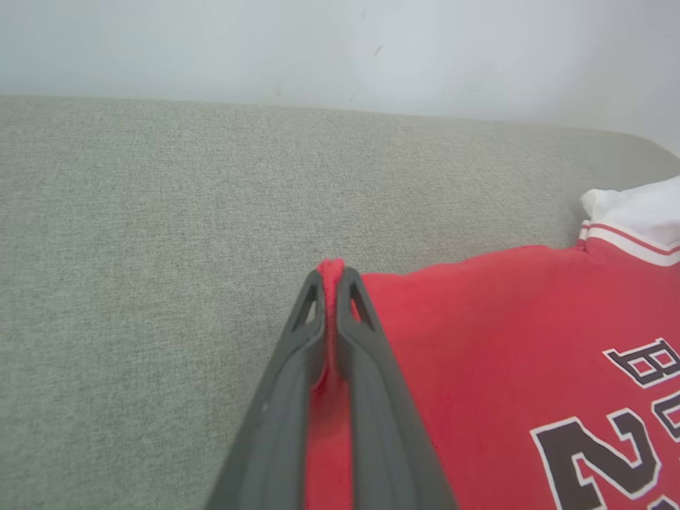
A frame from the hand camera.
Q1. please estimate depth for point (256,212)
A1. Somewhere near 0.204 m.

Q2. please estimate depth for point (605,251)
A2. Somewhere near 0.262 m.

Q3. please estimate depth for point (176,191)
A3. Somewhere near 0.198 m.

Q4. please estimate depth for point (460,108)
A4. Somewhere near 0.543 m.

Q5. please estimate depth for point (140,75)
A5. Somewhere near 0.365 m.

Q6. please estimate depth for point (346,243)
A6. Somewhere near 0.207 m.

